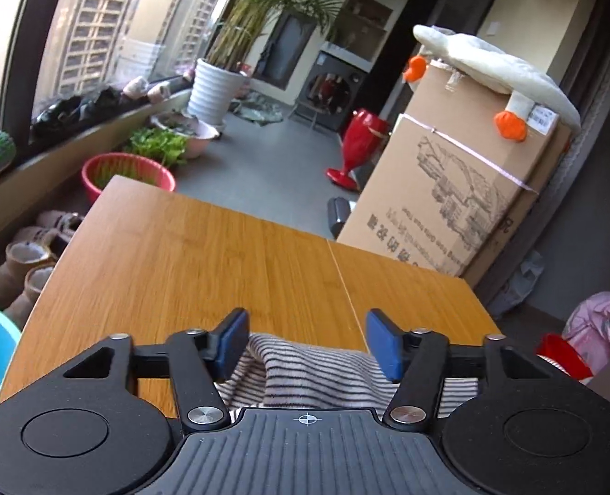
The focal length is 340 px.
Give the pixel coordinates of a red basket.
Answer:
(126, 171)

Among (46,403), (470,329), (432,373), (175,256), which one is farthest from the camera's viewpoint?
(470,329)

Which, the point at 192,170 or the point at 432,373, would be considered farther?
the point at 192,170

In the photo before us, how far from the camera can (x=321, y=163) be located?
101.30 inches

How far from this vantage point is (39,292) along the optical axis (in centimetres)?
55.1

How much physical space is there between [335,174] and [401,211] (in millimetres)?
1348

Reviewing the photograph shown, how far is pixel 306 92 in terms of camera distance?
368.8cm

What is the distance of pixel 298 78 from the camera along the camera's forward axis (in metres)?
3.65

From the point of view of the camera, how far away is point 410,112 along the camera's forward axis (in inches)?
39.94

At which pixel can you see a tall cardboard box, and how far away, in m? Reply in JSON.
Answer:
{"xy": [456, 201], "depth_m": 0.850}

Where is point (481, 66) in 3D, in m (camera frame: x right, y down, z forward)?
(0.441, -0.445, 0.688)

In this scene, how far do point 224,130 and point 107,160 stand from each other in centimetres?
127.8

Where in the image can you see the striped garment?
[305,377]

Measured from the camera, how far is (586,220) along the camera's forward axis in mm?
1522

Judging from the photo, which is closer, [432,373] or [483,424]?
[483,424]

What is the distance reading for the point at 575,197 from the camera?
143.8cm

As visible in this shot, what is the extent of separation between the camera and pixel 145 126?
1483 millimetres

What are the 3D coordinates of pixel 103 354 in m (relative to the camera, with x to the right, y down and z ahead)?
(-0.057, 0.031, 0.083)

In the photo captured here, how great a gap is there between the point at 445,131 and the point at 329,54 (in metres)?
3.18

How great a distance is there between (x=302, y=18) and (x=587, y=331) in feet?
12.82

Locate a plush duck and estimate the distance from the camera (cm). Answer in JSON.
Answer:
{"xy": [488, 67], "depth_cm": 66.8}
